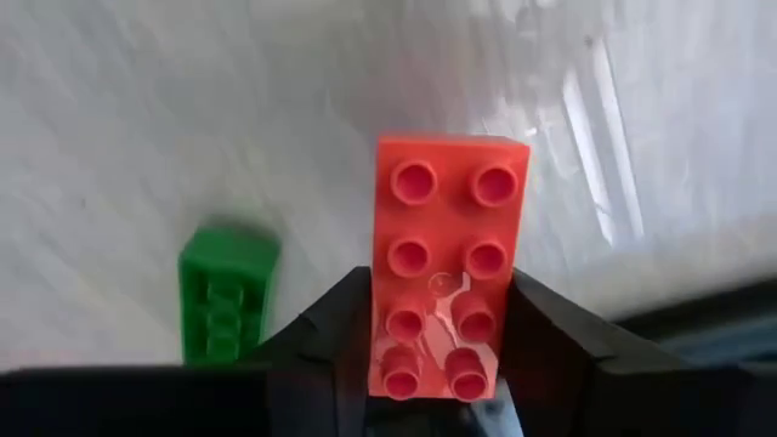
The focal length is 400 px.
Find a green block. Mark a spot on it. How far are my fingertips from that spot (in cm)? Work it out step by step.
Where the fingertips would meet: at (426, 287), depth ≈ 10.9 cm
Green block: at (226, 295), depth ≈ 14.8 cm
Forward = object depth - fingertip depth = 14.8 - 10.9 = 3.9 cm
Right of the fingertips ≈ -7.2 cm
Down from the fingertips ≈ 1.0 cm
Total distance = √(forward² + right² + down²) = √(3.9² + (-7.2)² + 1.0²) = 8.2 cm
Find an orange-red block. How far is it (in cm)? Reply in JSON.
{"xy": [447, 261], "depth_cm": 8.6}
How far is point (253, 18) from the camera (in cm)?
11.5
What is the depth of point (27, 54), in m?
0.12
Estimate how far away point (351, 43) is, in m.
0.12
